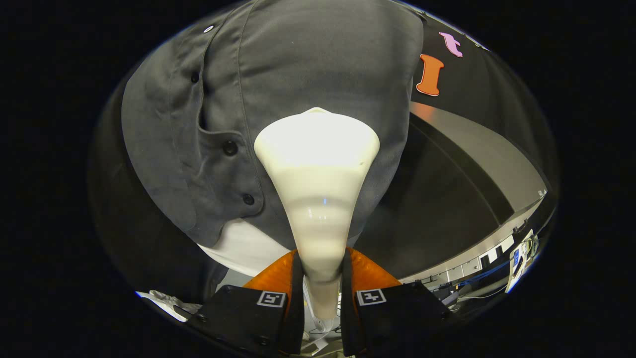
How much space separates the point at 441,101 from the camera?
0.664 m

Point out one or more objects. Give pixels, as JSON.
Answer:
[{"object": "grey shirt", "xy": [298, 75]}, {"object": "pale wall", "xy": [492, 154]}, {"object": "lit monitor", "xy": [519, 258]}, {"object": "garment steamer", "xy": [318, 198]}]
